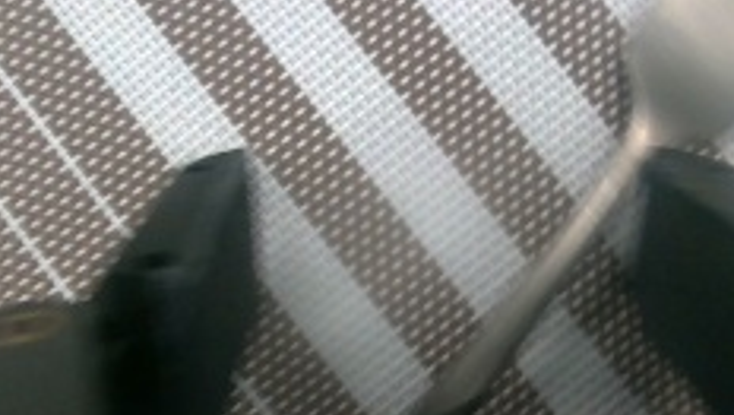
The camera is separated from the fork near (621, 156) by 0.106 meters.
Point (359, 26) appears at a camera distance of 0.110 meters.
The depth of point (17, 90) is 0.112 meters.
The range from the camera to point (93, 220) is 0.109 meters.
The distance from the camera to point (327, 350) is 0.106 meters.
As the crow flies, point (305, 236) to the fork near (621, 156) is 0.051 meters.
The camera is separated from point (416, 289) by 0.106 meters.
